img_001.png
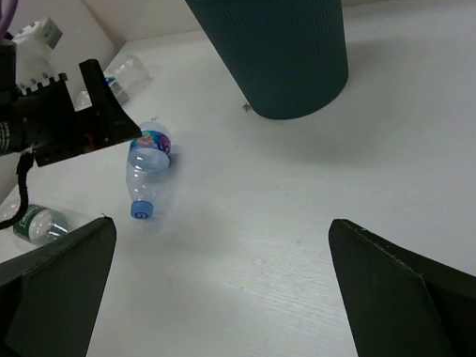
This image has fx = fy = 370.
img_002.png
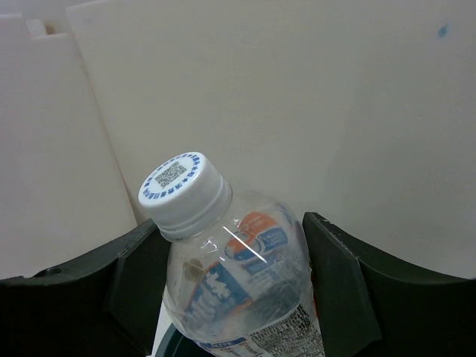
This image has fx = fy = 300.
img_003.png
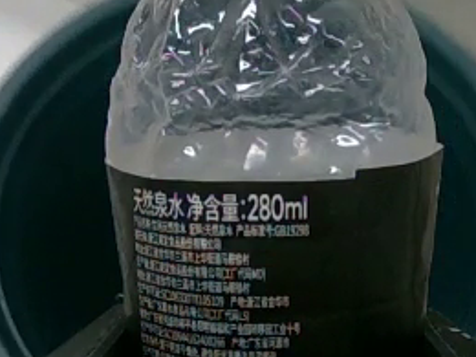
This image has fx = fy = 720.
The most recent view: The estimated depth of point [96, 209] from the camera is 38 centimetres.
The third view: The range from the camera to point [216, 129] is 11 centimetres.
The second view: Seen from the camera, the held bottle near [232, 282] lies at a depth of 10 centimetres.
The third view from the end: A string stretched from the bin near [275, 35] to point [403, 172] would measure 22 centimetres.
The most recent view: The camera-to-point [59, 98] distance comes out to 33 centimetres.
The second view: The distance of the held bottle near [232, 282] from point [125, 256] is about 4 centimetres.
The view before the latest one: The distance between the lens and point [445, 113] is 26 centimetres.
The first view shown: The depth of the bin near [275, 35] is 44 centimetres.
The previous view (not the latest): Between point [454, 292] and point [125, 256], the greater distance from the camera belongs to point [125, 256].
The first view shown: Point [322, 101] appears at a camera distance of 54 centimetres.
